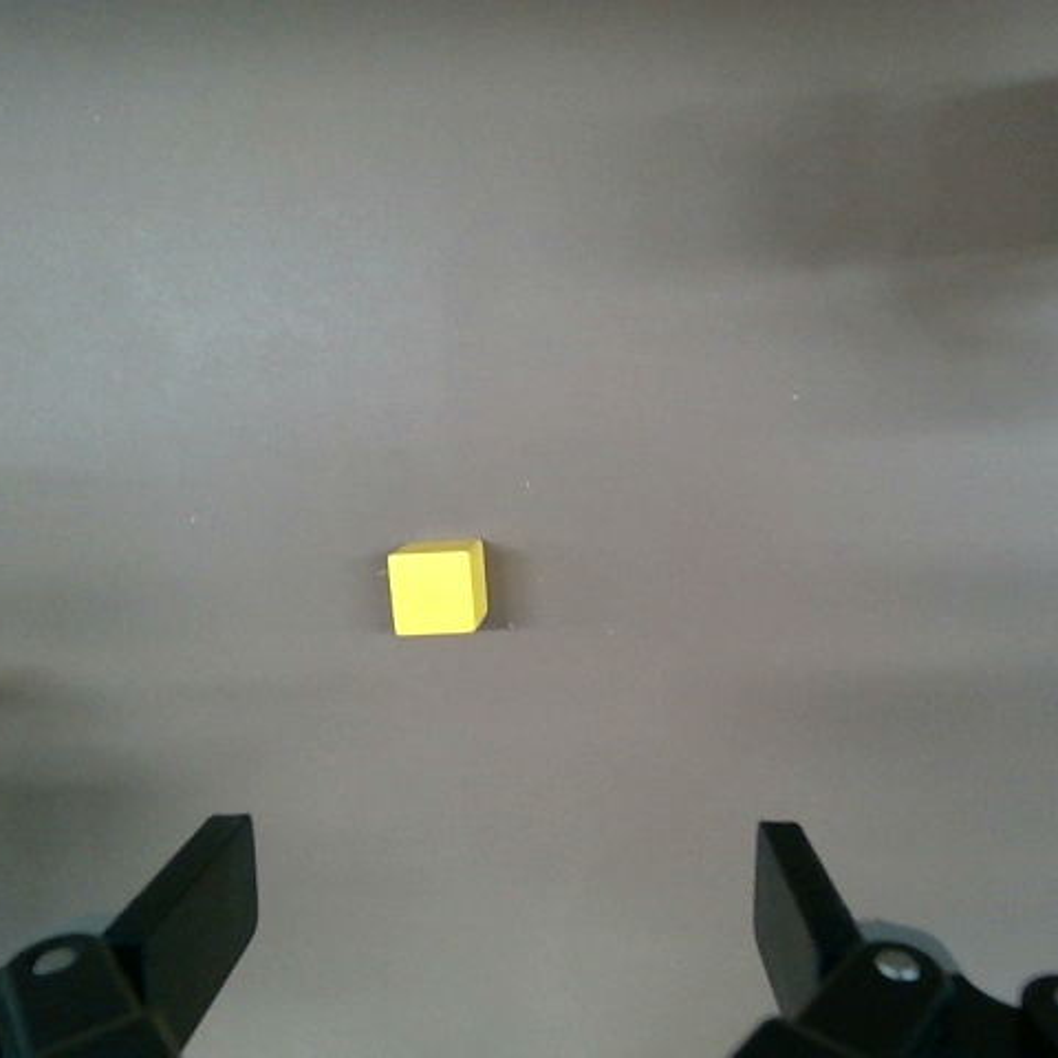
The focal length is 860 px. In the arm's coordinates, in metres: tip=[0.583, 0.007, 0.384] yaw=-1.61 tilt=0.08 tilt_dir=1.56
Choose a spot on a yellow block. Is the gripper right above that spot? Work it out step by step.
Yellow block: pixel (435, 574)
Going straight down, the gripper lands at: (594, 554)
Error right in the picture ≈ -0.091 m
Error up in the picture ≈ -0.004 m
Picture right, in the arm's axes = (cos(yaw), sin(yaw)) = (cos(-1.61), sin(-1.61)) = (-0.039, -0.999)
Picture up, in the arm's axes = (-sin(yaw), cos(yaw)) = (0.999, -0.039)
Move = error right × picture right + error up × picture up = -0.091 × (-0.039, -0.999) + (-0.004) × (0.999, -0.039) = (0.000, 0.091) m
Target = tip + move = (0.583, 0.007) + (0.000, 0.091) = (0.583, 0.098) m
Distance to move = √(0.000² + 0.091²) = 0.091 m
Lined up (within 0.02 m)? 0.091 ≥ 0.02, so no
